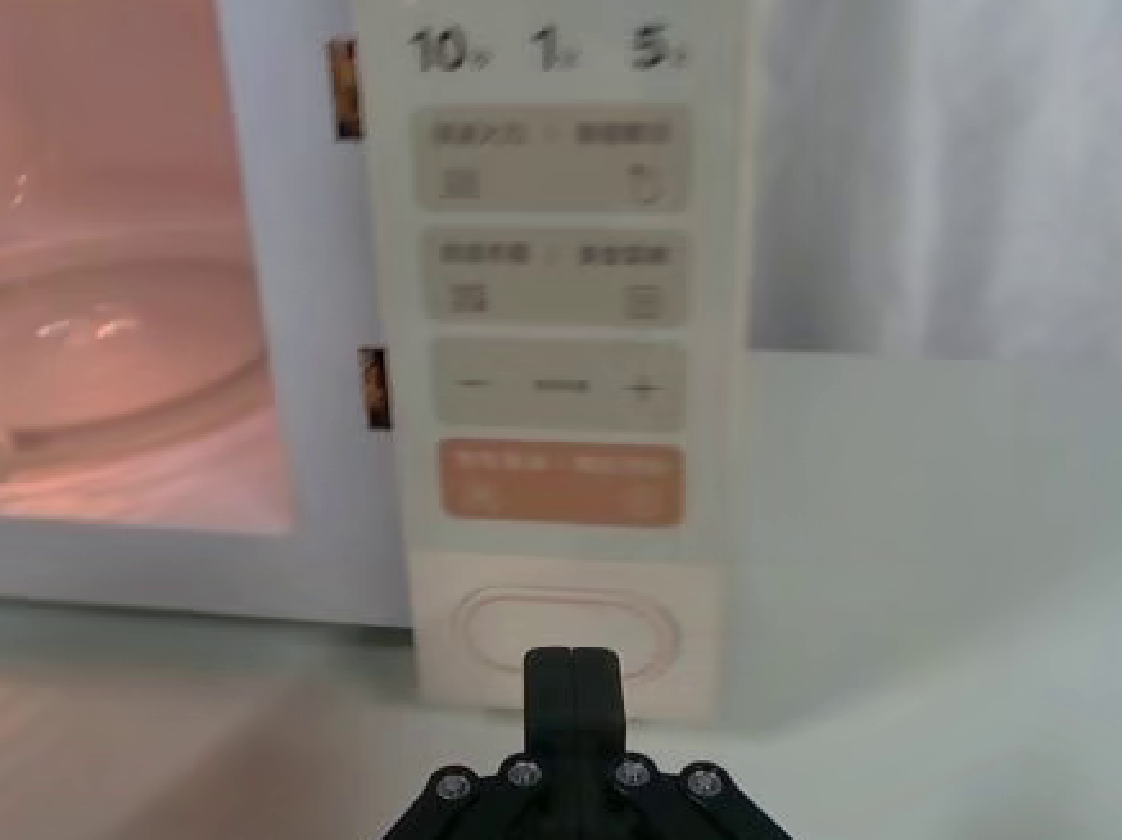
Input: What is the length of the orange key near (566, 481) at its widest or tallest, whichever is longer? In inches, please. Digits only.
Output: 2.3
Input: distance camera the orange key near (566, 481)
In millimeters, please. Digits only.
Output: 244
